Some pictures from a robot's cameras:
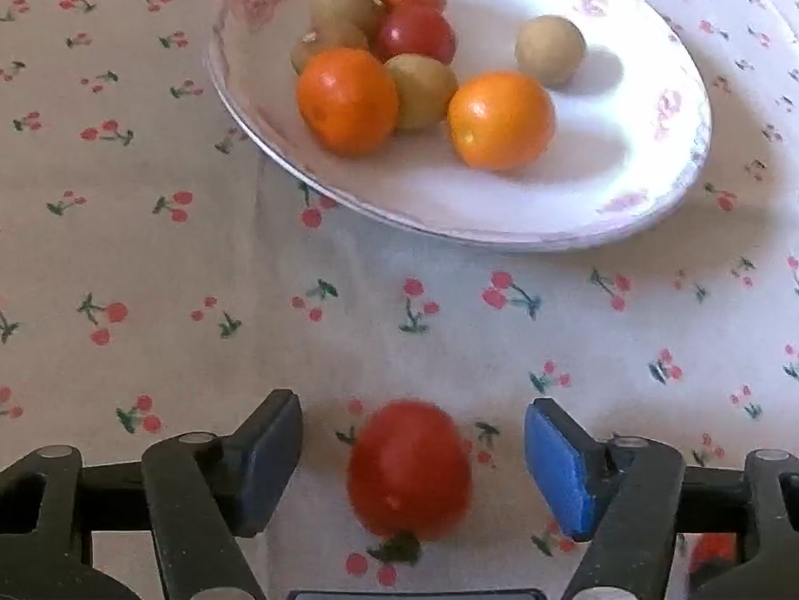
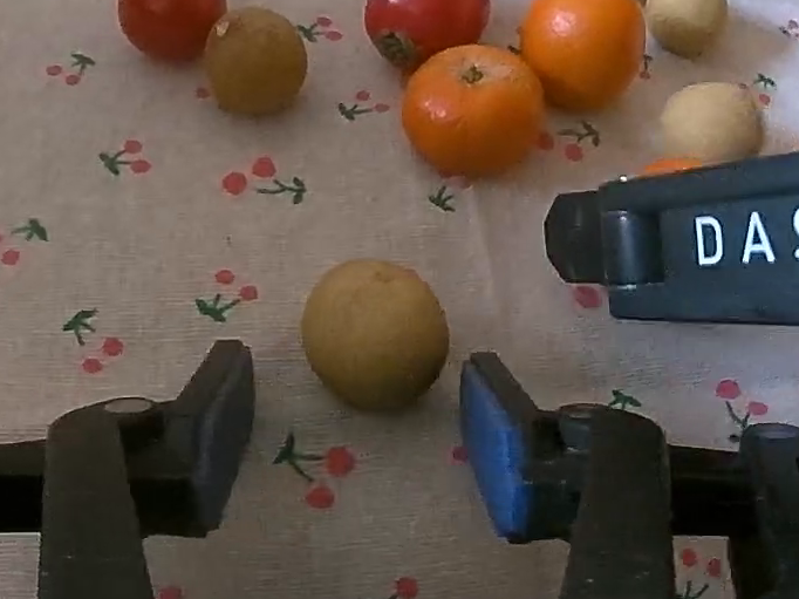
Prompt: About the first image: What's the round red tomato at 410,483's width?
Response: About 2.9 centimeters.

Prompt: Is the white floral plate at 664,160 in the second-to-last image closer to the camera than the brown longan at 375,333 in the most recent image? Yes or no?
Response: No.

